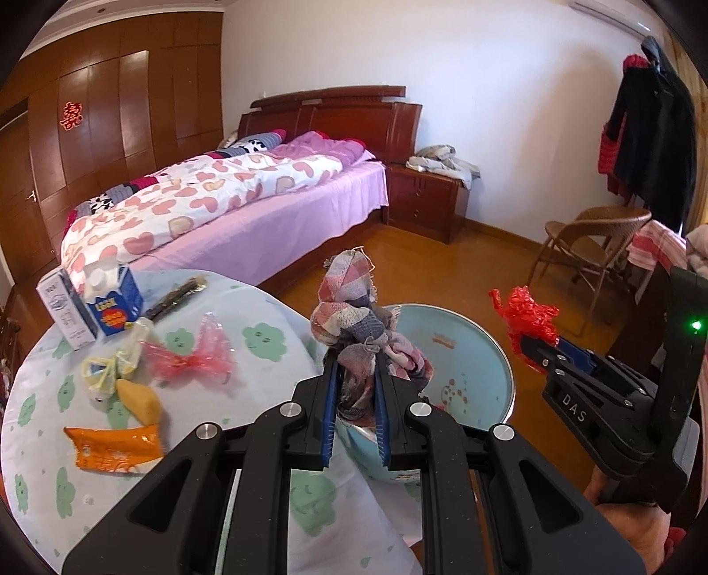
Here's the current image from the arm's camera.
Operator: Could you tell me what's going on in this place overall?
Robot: This is a bedroom with a large bed along the far wall and a round table with packets and wrappers on it in front. A black gripper is holding a bunched-up cloth near an open round container, and a hand holds another gripper on the right.
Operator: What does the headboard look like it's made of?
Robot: Wood
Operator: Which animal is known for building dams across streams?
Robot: The beaver
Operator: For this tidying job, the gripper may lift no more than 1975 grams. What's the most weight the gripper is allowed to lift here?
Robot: 1975 grams
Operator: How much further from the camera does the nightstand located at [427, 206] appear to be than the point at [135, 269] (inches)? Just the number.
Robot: 42.0
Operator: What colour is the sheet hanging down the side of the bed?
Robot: Light purple
